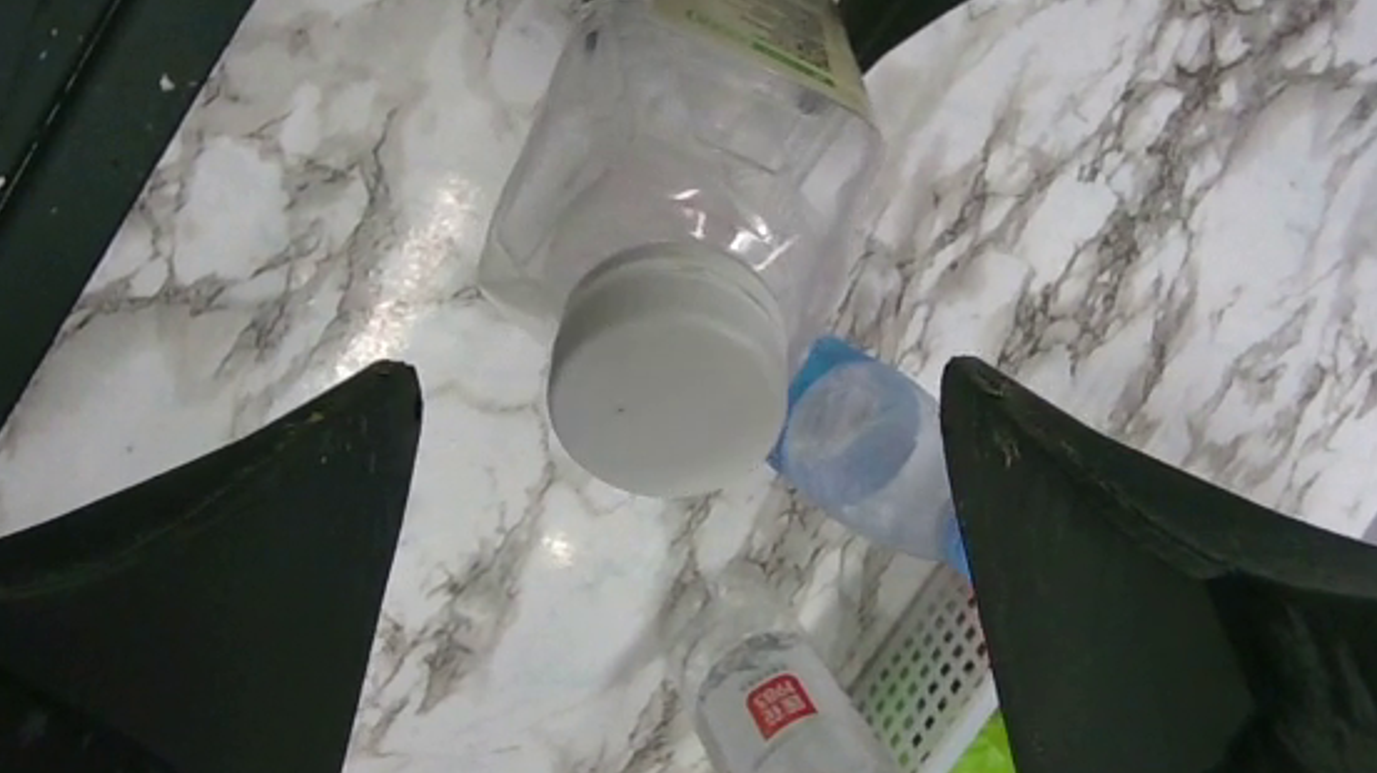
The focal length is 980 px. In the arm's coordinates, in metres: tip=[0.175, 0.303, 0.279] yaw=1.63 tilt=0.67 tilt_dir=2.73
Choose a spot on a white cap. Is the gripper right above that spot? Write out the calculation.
White cap: at (667, 380)
Spot straight below the gripper: (663, 369)
Gap right in the picture ≈ 0.001 m
Gap up in the picture ≈ -0.002 m
Picture right, in the arm's axes = (cos(yaw), sin(yaw)) = (cos(1.63), sin(1.63)) = (-0.059, 0.998)
Picture up, in the arm's axes = (-sin(yaw), cos(yaw)) = (-0.998, -0.059)
Move = gap right × picture right + gap up × picture up = 0.001 × (-0.059, 0.998) + (-0.002) × (-0.998, -0.059) = (0.002, 0.001) m
New position = tip + move = (0.175, 0.303) + (0.002, 0.001) = (0.177, 0.304) m
Length of the move = √(0.002² + 0.001²) = 0.002 m
Lined up (within 0.02 m)? 0.002 < 0.02, so yes
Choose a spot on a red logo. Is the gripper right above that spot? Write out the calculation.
Red logo: at (777, 704)
Spot straight below the gripper: (663, 369)
Gap right in the picture ≈ 0.090 m
Gap up in the picture ≈ -0.223 m
Picture right, in the arm's axes = (cos(yaw), sin(yaw)) = (cos(1.63), sin(1.63)) = (-0.059, 0.998)
Picture up, in the arm's axes = (-sin(yaw), cos(yaw)) = (-0.998, -0.059)
Move = gap right × picture right + gap up × picture up = 0.090 × (-0.059, 0.998) + (-0.223) × (-0.998, -0.059) = (0.217, 0.103) m
New position = tip + move = (0.175, 0.303) + (0.217, 0.103) = (0.392, 0.406) m
Length of the move = √(0.217² + 0.103²) = 0.240 m
Lined up (within 0.02 m)? 0.240 ≥ 0.02, so no
